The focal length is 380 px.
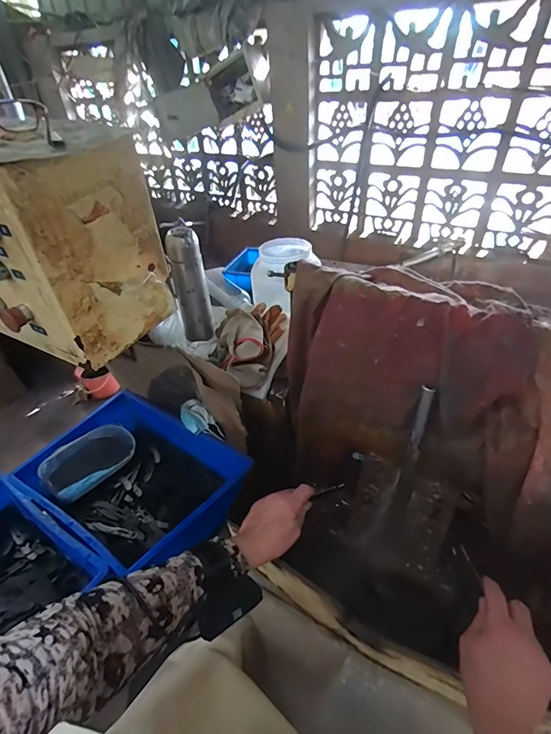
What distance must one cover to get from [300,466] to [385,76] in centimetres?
225.0

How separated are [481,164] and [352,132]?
74.2cm

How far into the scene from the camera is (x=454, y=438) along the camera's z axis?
52.5cm

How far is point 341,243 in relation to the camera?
8.663ft

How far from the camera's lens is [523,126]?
72.80 inches

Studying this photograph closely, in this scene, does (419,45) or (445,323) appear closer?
(445,323)

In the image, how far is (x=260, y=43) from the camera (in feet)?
7.416

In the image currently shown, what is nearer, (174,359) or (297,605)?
(297,605)

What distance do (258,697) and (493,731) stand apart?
11.78 inches

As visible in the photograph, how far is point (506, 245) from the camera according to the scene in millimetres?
2099

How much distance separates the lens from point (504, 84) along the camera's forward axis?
5.989 ft

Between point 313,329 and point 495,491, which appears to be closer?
point 495,491

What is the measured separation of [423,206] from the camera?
2.288 metres

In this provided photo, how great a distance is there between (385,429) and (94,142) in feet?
1.828

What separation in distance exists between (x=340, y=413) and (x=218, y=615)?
0.326 meters

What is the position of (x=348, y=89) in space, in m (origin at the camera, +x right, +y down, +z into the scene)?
(0.414, -1.580, 2.175)

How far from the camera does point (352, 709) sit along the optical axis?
19.73 inches

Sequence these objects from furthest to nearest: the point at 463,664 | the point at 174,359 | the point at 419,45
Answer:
the point at 419,45 > the point at 174,359 > the point at 463,664

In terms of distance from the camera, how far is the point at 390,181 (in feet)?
7.523

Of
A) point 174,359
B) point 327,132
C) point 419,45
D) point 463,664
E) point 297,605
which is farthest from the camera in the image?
point 327,132

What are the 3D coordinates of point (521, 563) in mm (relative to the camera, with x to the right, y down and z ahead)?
(375, 299, 578)

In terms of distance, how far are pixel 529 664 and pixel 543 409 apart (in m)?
0.279

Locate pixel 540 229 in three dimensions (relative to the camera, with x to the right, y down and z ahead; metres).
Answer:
(1.395, -0.722, 2.003)
